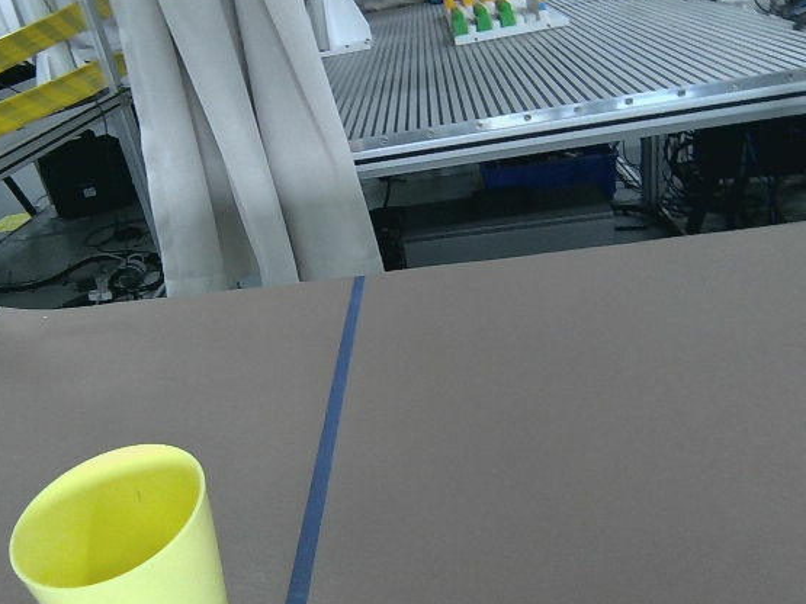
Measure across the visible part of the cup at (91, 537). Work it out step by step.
Physical size: about 7.7 cm
Edge pixels: (12, 537), (215, 537)
Apparent size = 215 - 12 = 203 px
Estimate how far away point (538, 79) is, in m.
1.30
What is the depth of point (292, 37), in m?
1.01
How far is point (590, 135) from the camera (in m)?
1.08
